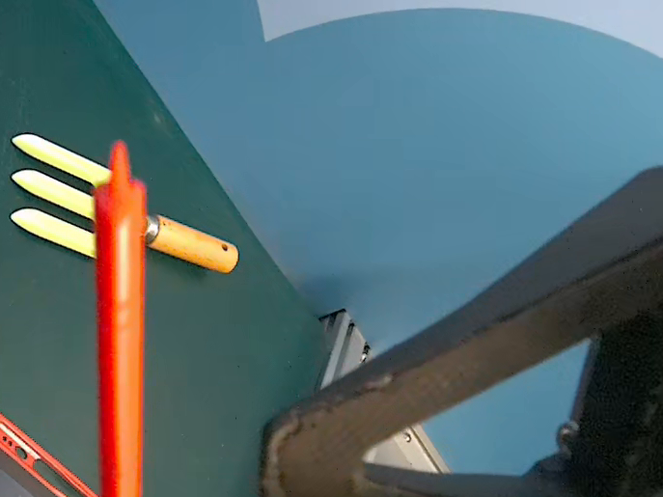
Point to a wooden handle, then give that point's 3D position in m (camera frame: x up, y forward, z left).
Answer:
[198,246], at (0.001, 0.478, 0.098)

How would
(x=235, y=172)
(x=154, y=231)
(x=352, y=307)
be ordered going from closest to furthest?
(x=154, y=231) < (x=235, y=172) < (x=352, y=307)

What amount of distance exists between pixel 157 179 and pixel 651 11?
0.34 m

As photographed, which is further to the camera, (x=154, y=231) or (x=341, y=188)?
(x=341, y=188)

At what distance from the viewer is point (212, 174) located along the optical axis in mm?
565

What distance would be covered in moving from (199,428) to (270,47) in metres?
0.29

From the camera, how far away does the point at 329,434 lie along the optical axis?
0.09m

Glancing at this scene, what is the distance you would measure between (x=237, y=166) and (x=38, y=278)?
279 mm

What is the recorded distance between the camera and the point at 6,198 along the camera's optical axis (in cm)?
35.5

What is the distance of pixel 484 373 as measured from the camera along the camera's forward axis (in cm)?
10.2

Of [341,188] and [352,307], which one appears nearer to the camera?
[341,188]

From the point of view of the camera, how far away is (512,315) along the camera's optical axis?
10.4 cm

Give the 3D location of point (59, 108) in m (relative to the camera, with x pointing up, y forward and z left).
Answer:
(0.091, 0.424, 0.184)

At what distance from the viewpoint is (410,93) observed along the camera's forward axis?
57.4 cm

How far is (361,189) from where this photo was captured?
2.023 ft

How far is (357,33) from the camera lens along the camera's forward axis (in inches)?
21.71

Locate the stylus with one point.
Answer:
(120, 408)

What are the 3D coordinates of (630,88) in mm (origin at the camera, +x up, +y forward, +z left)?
(99, 567, -193)

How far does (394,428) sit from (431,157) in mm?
514
